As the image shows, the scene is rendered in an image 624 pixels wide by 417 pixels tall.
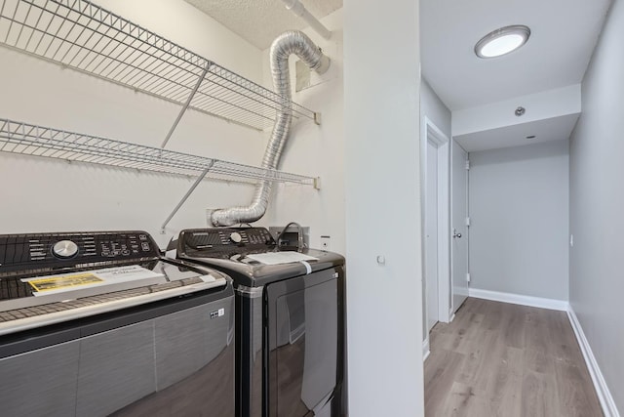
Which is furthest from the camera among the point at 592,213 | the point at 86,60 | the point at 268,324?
the point at 592,213

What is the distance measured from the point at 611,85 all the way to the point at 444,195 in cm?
158

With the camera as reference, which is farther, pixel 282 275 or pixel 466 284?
pixel 466 284

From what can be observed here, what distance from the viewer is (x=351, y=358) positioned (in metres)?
1.46

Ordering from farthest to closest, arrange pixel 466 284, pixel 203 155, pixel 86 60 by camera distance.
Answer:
pixel 466 284
pixel 203 155
pixel 86 60

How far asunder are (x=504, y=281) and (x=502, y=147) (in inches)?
71.8

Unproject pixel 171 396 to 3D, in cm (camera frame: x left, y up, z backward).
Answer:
(41, -54, -80)

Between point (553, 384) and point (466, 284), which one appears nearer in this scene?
point (553, 384)

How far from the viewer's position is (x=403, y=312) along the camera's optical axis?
1.29 meters

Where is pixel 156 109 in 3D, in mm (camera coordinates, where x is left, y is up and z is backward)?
(889, 563, -1579)

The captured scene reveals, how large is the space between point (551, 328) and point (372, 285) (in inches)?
111

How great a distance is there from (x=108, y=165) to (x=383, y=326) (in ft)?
5.21

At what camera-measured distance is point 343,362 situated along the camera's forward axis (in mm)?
1508

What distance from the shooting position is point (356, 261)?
144 cm

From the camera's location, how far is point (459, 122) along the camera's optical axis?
3209 millimetres

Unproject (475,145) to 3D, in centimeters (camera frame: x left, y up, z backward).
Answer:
(-213, 83, -361)

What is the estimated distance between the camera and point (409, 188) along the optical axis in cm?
128

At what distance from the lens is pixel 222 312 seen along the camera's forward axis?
0.95m

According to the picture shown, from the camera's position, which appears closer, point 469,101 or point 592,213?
point 592,213

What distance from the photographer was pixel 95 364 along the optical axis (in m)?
0.67

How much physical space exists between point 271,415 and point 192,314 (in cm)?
57

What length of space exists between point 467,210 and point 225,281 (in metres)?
3.92

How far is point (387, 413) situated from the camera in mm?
1347
